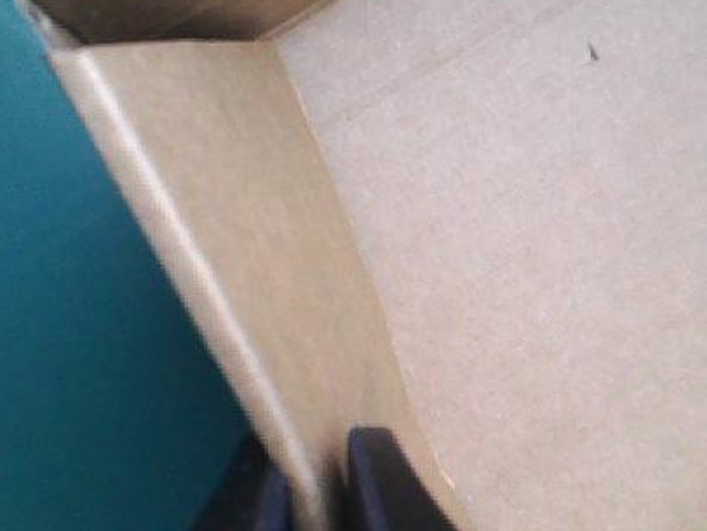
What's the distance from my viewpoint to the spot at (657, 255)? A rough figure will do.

200 mm

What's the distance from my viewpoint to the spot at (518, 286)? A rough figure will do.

200 mm

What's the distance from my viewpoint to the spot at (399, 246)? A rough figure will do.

196 mm

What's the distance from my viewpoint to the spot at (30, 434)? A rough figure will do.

201 mm

